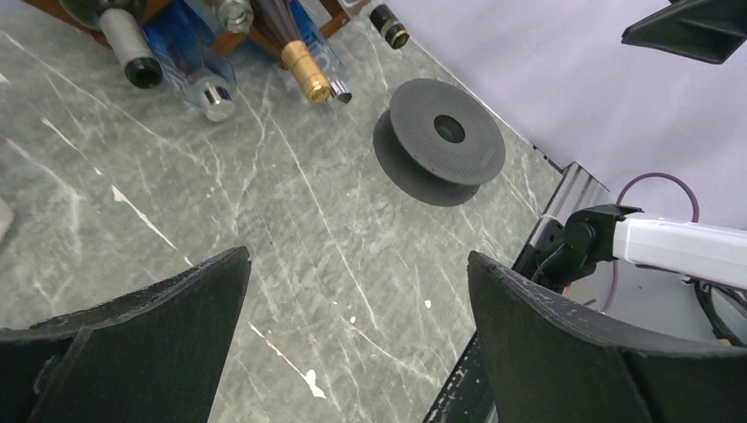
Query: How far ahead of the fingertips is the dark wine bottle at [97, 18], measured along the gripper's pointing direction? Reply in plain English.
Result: The dark wine bottle at [97, 18] lies ahead of the gripper tips, along the gripper axis, by 0.263 m.
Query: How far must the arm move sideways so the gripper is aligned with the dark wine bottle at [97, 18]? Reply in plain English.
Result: The off-center distance of the dark wine bottle at [97, 18] from the gripper centerline is 0.242 m to the left.
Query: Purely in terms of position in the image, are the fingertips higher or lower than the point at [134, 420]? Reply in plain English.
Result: The fingertips are higher in the image.
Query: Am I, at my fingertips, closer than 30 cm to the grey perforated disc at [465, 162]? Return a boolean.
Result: False
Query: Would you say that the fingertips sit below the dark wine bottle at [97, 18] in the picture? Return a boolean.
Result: True.
